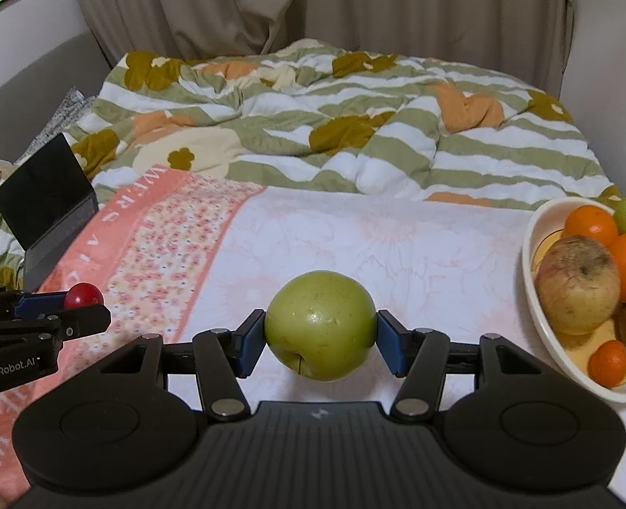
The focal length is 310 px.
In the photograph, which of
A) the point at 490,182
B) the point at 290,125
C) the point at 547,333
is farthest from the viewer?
the point at 290,125

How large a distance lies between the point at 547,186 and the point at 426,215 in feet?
1.29

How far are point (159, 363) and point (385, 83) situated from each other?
96.0 centimetres

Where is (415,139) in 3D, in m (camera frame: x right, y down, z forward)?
(0.210, -0.235, 0.592)

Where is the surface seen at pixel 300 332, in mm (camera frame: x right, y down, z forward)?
(-5, 30, 121)

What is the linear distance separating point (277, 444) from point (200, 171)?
27.44 inches

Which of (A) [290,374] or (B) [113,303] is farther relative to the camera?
(B) [113,303]

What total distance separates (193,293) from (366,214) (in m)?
0.17

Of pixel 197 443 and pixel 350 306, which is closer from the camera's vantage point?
pixel 197 443

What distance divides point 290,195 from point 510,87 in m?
0.94

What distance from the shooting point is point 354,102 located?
29.62 inches

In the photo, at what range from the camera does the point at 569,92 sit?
0.79m

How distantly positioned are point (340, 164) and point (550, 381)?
1.760ft

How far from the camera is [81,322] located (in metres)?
0.14

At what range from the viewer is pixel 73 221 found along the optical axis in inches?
25.54

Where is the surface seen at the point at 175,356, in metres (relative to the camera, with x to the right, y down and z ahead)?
(-0.044, 0.033, 0.090)

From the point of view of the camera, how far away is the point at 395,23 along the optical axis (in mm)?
985

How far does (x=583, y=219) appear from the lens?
19.8cm

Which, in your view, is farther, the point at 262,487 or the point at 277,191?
the point at 277,191

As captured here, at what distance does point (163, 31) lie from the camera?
103.8 centimetres

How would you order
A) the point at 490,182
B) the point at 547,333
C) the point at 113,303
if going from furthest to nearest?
the point at 490,182 > the point at 113,303 > the point at 547,333

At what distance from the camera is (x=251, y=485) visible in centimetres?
3.8

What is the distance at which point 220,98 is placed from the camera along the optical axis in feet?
2.68
